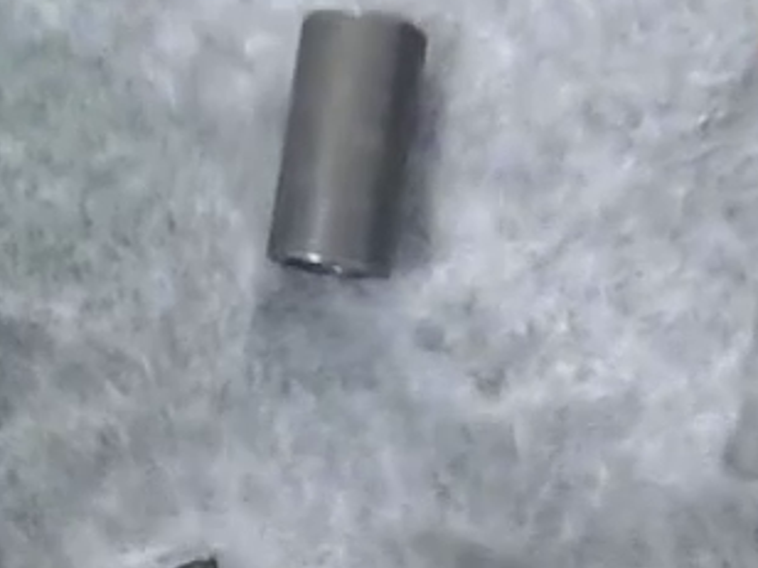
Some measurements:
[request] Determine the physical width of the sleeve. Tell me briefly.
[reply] The sleeve is approximately 1.9cm in width.
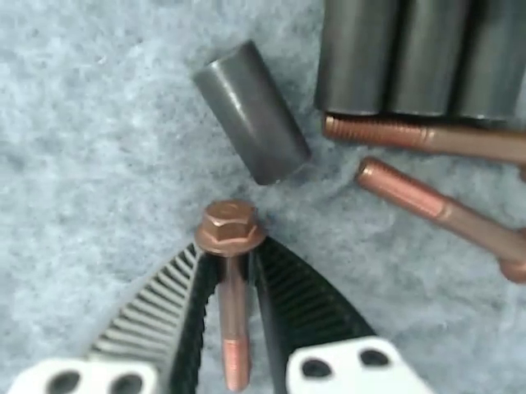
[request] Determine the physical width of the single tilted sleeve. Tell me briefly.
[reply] The single tilted sleeve is approximately 1.7cm in width.
